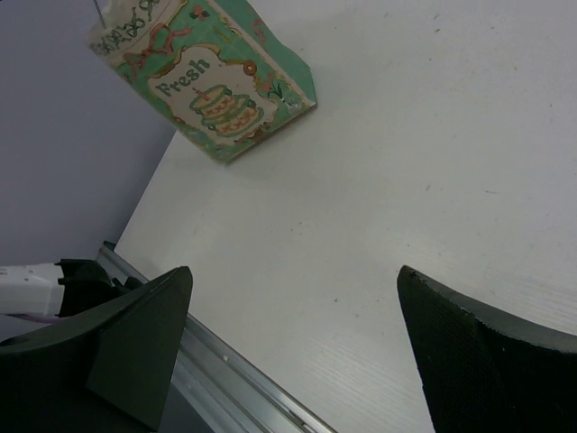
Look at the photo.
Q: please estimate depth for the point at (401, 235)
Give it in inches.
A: Maybe 15.0 inches.
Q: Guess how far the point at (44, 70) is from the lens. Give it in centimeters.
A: Depth: 67.0 centimeters.
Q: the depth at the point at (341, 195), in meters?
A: Looks like 0.453 meters.
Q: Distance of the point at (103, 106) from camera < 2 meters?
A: yes
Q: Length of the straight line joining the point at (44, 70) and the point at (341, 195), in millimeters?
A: Roughly 635 millimeters in a straight line.
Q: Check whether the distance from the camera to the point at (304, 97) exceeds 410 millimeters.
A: yes
